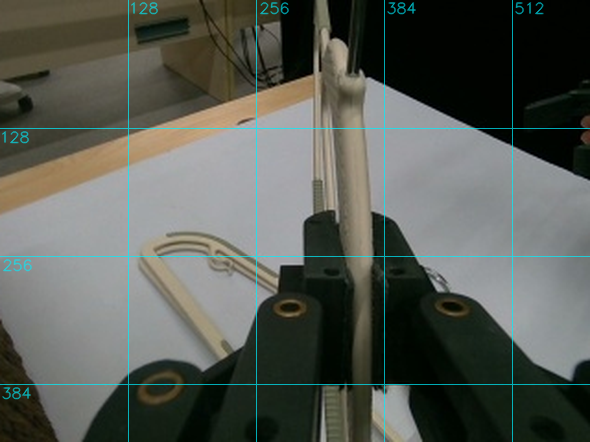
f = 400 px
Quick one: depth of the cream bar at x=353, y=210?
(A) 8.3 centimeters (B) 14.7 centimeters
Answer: (A) 8.3 centimeters
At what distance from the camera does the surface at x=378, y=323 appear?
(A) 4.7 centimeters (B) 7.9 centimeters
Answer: (B) 7.9 centimeters
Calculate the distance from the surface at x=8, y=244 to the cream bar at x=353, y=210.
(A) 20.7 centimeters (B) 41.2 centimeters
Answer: (B) 41.2 centimeters
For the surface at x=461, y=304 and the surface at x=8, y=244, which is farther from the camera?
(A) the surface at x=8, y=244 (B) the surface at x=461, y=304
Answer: (A) the surface at x=8, y=244
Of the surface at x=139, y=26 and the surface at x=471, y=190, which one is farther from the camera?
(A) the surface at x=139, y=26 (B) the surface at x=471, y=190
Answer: (A) the surface at x=139, y=26
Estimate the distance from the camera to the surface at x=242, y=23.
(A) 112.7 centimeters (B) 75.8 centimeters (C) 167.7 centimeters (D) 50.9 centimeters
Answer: (C) 167.7 centimeters
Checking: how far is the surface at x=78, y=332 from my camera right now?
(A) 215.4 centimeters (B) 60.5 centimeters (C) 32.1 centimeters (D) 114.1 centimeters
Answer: (C) 32.1 centimeters
